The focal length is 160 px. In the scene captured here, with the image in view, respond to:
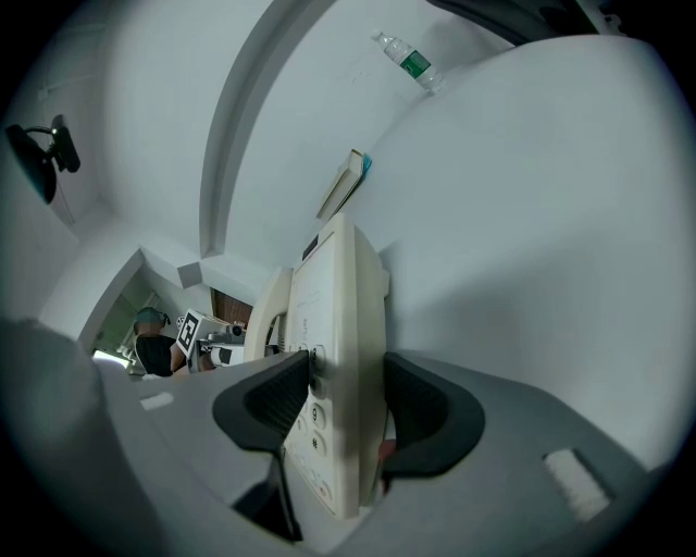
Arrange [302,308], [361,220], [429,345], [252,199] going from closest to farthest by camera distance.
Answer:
[429,345] < [302,308] < [361,220] < [252,199]

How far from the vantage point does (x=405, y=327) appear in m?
0.119

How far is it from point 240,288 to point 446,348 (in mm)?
1748

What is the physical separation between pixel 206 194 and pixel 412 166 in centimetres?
124.9

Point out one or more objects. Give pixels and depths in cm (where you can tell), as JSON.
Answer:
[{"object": "telephone", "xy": [337, 317], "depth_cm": 9.1}, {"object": "clear bottle", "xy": [405, 59]}]

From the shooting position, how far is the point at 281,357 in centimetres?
8.4

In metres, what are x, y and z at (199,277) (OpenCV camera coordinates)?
(-1.526, 0.023, 1.345)

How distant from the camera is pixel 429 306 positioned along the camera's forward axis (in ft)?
0.358

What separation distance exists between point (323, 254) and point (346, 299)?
0.039 m

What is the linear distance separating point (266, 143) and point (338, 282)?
1.020 meters

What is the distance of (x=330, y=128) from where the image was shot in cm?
63.4

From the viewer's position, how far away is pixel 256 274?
4.735ft

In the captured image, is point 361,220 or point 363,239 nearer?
point 363,239

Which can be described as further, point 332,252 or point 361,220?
point 361,220

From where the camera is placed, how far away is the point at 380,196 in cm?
27.9

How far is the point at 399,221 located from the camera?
0.189 metres

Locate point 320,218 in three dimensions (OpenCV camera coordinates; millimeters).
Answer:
(-100, -203, 556)

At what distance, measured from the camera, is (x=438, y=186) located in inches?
5.96
